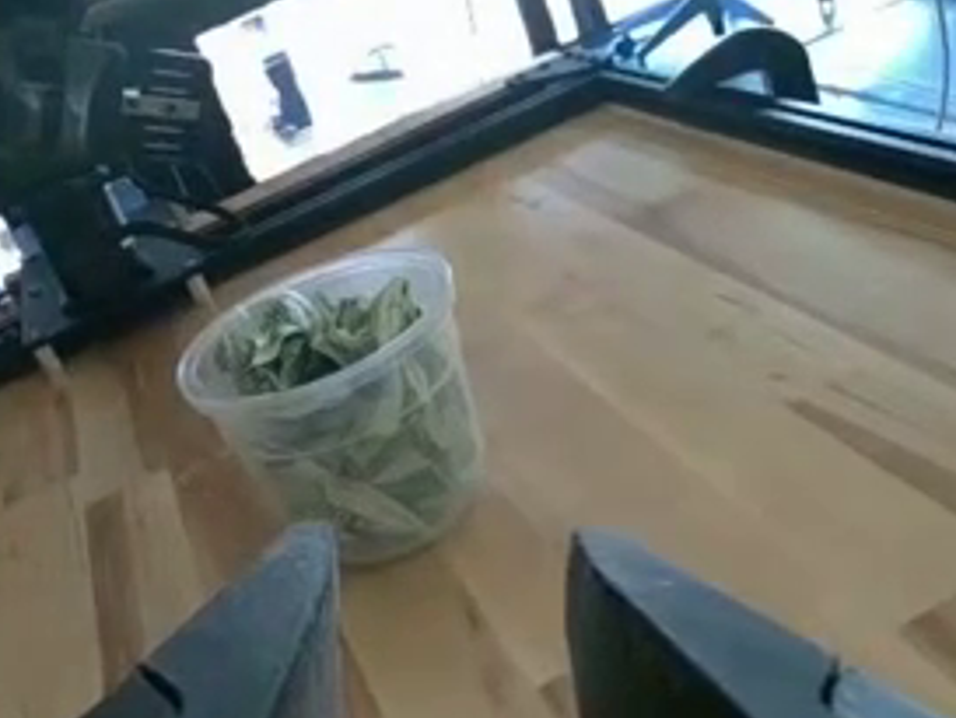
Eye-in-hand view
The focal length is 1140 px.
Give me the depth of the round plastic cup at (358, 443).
The round plastic cup at (358, 443) sits about 387 millimeters away.
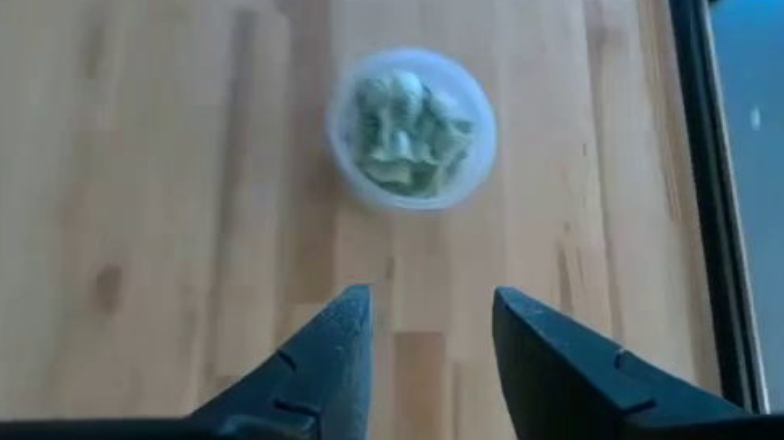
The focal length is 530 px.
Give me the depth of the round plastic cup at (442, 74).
The round plastic cup at (442, 74) sits about 342 millimeters away.
